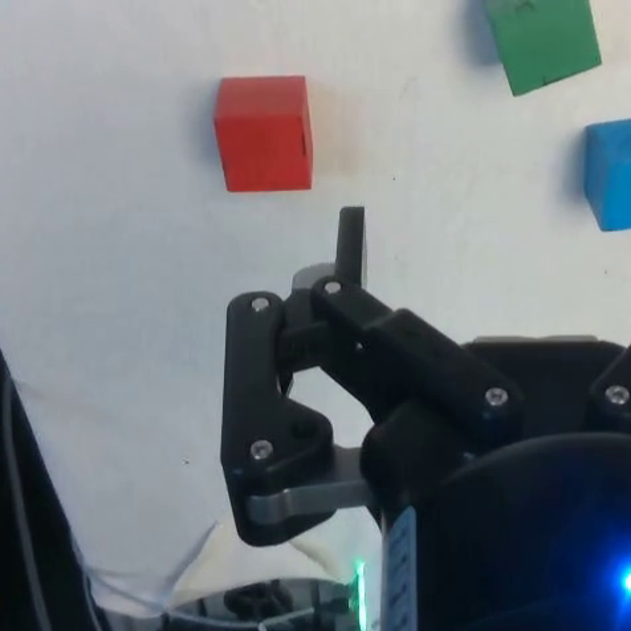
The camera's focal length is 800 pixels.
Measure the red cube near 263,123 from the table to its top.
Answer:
51 millimeters
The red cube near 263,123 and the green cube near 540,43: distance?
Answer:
156 millimeters
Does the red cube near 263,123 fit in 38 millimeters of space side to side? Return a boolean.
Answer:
False
